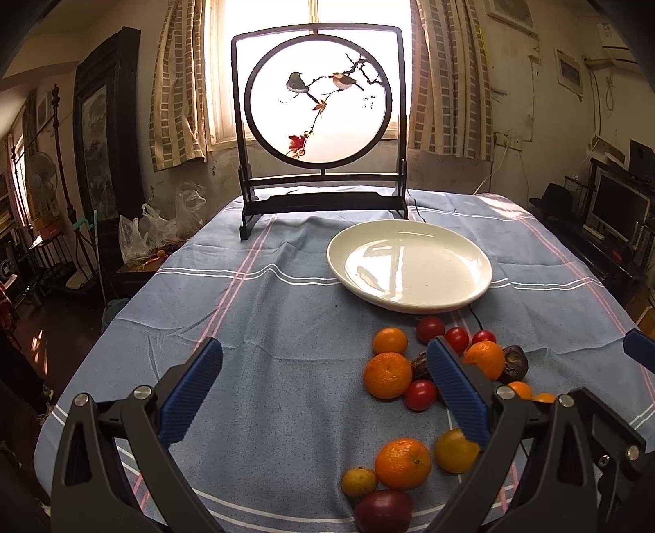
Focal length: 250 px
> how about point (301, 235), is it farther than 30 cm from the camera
Yep.
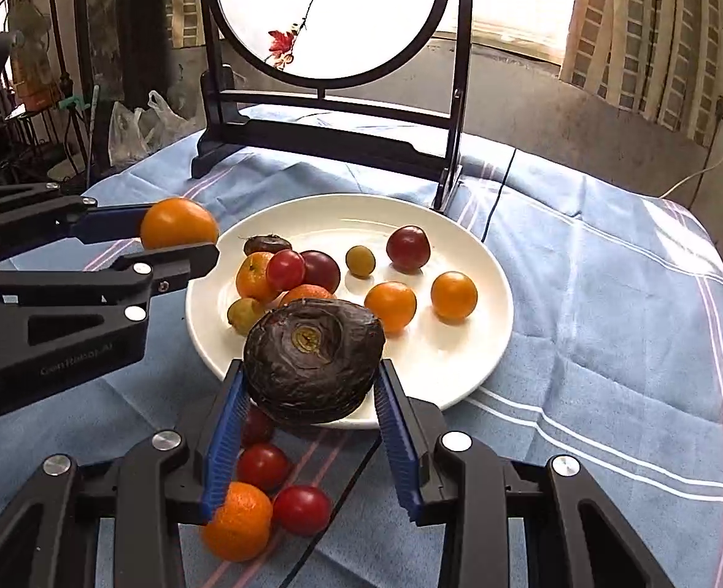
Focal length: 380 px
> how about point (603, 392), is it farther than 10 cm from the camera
Yep.
